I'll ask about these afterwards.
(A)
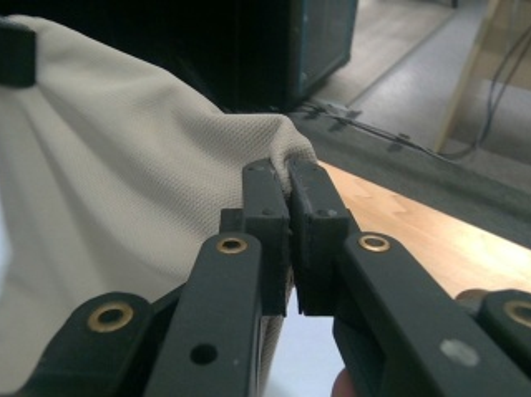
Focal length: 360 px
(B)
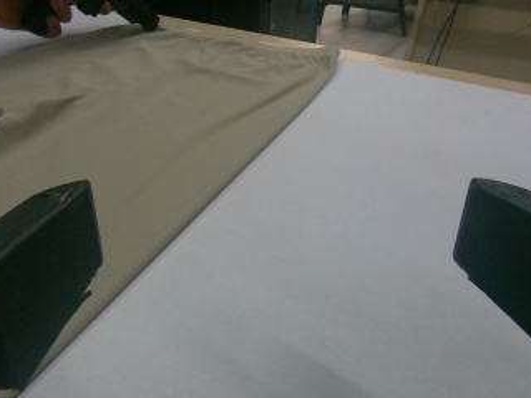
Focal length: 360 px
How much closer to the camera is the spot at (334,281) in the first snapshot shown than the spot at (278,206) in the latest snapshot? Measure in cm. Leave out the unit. 12.1
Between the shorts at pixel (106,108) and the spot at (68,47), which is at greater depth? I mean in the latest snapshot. spot at (68,47)
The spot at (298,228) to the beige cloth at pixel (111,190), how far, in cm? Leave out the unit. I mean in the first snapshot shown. 7.6
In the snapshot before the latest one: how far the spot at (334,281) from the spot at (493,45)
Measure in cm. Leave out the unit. 135.3
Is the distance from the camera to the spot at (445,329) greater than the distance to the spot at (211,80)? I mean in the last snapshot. no
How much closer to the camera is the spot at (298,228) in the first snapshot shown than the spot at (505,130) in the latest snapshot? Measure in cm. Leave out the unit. 19.1
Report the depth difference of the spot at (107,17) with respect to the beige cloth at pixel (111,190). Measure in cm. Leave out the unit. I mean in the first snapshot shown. 95.5
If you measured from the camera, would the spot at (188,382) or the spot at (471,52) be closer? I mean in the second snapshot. spot at (188,382)
